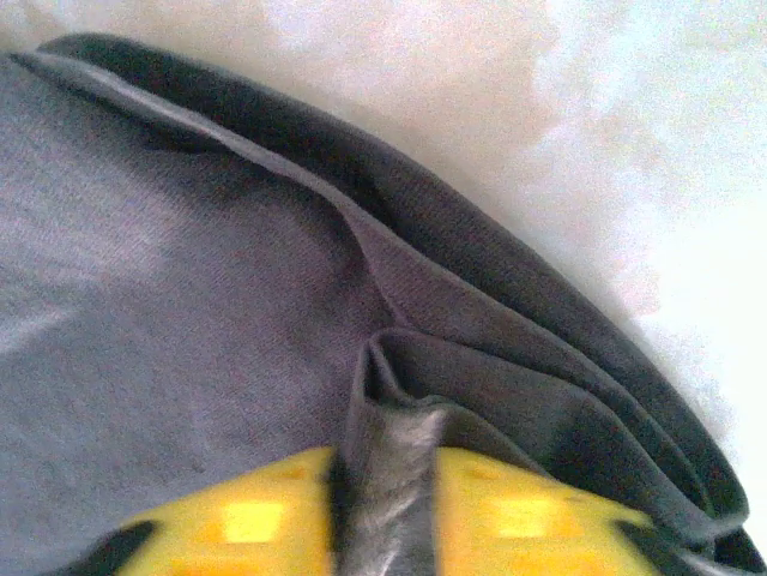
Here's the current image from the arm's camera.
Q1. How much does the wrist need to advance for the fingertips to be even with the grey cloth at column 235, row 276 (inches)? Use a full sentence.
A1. In the pointing direction, the distance still to close between the jaws and the grey cloth at column 235, row 276 is 1.1 in.

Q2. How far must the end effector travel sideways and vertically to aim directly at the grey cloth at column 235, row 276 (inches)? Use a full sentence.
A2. For the TCP to aim directly at the grey cloth at column 235, row 276, the required in-plane correction is 1.3 in to the left and 1.2 in up.

